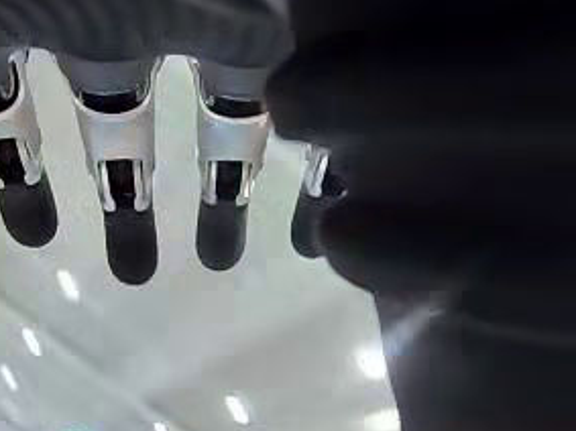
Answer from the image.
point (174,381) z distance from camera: 0.60 meters.
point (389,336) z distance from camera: 0.06 meters.
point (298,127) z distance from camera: 0.06 meters.
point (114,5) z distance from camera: 0.07 meters.
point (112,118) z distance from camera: 0.14 meters.
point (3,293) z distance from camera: 0.56 meters.
